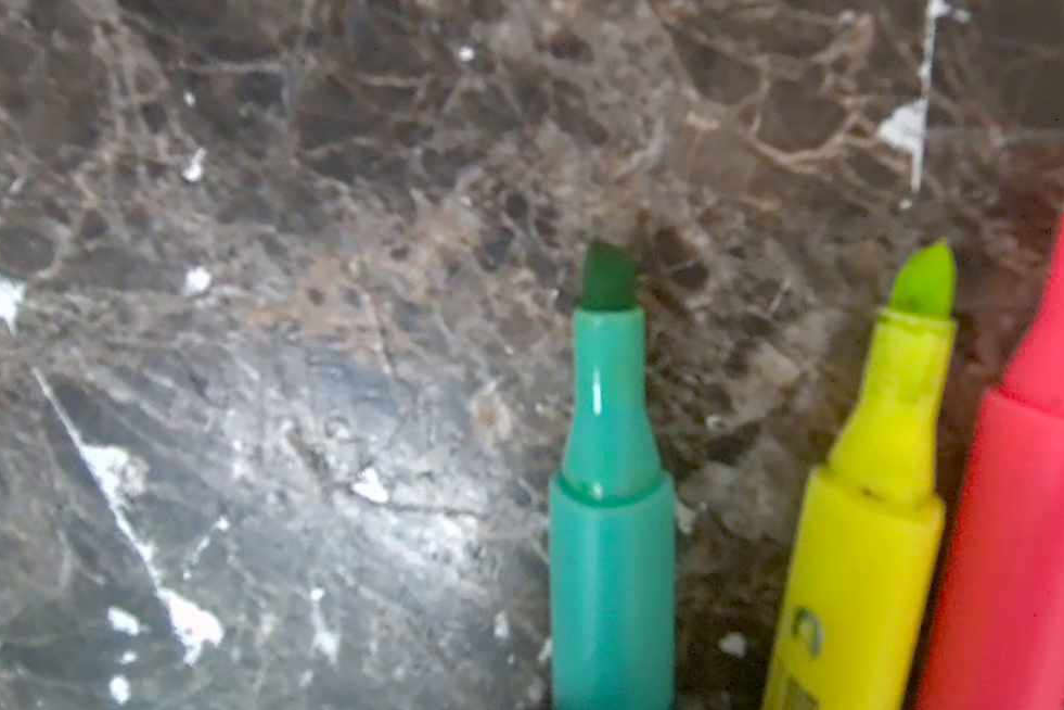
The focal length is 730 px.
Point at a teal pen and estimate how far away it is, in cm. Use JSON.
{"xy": [613, 490], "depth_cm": 7.9}
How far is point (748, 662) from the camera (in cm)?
9.7
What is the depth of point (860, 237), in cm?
8.6
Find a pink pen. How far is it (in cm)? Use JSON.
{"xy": [1054, 444], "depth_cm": 7.5}
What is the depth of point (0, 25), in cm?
9.1
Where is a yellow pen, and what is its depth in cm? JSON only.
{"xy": [873, 512], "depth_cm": 7.7}
